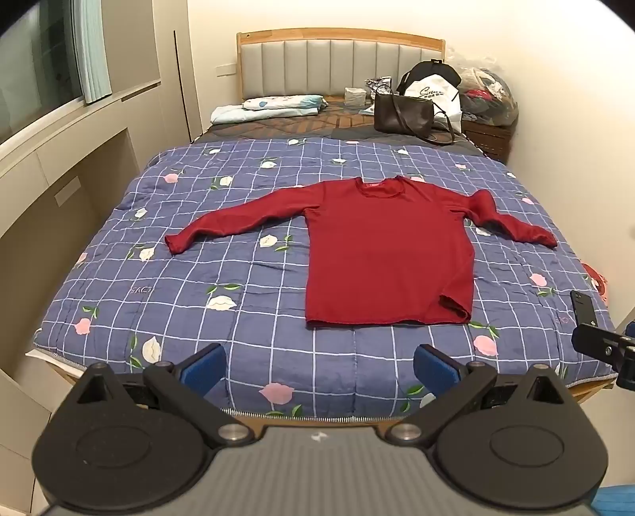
Input: Do you have the headboard in sight? Return a boolean.
Output: True
Input: is there a blue checked quilt here
Return a boolean.
Output: True
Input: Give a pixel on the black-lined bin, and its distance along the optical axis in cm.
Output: I can't see the black-lined bin here.
Input: brown handbag visible? Return a boolean.
Output: True
Input: Report the depth value at point [280, 332]. Answer in a sentence.
Output: The distance from the camera to point [280, 332] is 51.2 cm.
